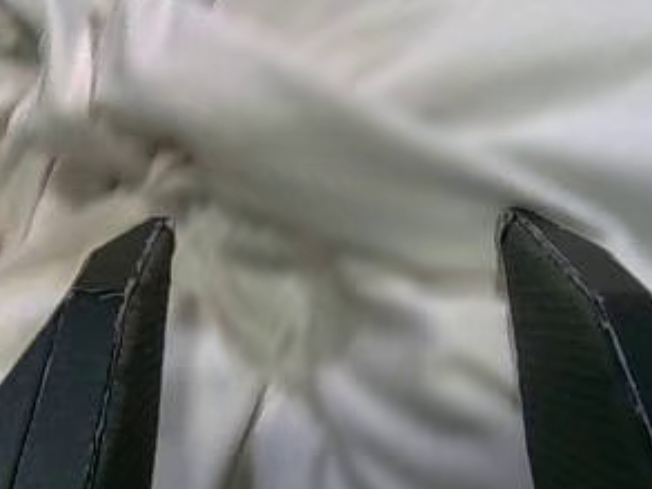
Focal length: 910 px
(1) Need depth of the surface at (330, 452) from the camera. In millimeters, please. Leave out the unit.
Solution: 127
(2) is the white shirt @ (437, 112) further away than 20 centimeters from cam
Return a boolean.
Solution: False
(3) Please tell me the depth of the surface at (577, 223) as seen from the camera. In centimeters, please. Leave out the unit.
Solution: 11.9
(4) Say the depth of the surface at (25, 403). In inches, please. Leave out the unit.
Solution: 3.1
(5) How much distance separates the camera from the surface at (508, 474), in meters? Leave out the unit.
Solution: 0.114
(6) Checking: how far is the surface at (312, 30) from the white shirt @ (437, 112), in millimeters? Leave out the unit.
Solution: 24
